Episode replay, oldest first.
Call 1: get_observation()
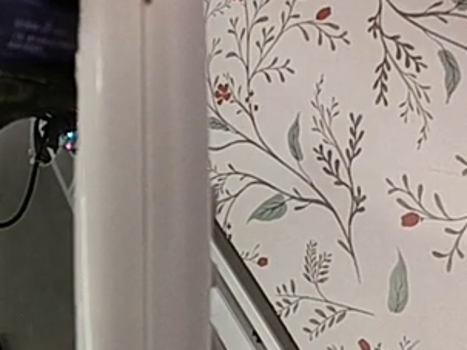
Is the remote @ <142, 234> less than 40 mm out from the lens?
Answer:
no
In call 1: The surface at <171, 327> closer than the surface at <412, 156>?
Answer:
yes
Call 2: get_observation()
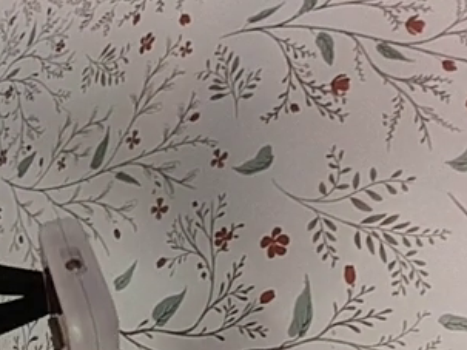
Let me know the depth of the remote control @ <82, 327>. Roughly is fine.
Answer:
approximately 157 mm
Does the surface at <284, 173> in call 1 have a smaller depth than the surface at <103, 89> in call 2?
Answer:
yes
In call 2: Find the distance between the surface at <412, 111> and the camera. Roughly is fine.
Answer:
approximately 256 mm
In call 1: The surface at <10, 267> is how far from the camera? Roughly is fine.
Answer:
approximately 631 mm
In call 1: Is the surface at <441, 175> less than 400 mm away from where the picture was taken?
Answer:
yes
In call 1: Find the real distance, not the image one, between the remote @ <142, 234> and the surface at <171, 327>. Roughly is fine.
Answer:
approximately 11 mm
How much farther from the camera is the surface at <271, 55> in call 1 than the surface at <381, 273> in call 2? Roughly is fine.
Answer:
91 mm
